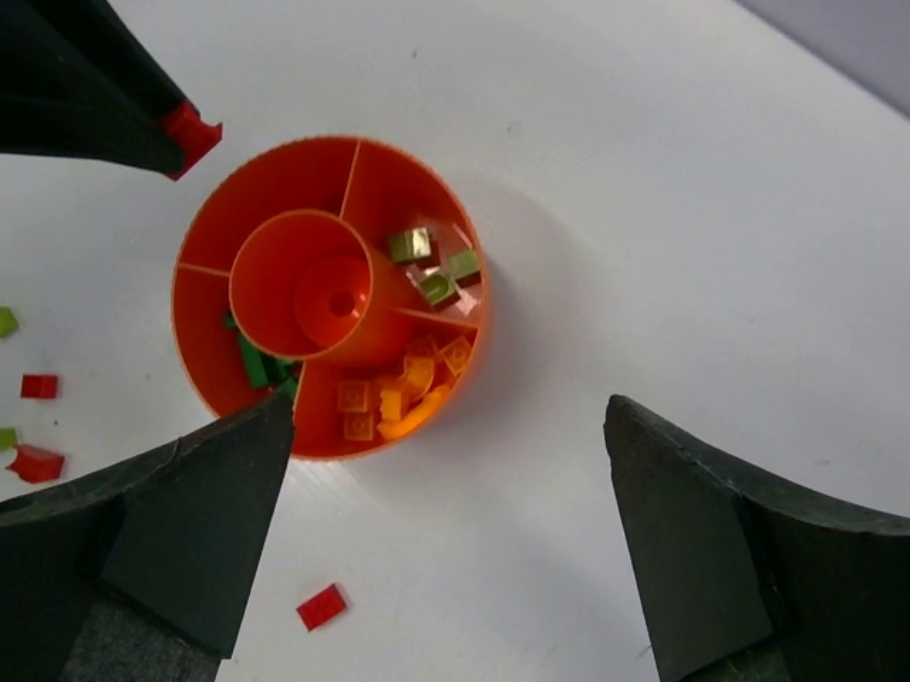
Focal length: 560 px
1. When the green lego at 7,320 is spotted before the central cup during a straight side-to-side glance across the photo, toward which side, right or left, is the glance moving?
right
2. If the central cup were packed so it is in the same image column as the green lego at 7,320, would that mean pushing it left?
yes
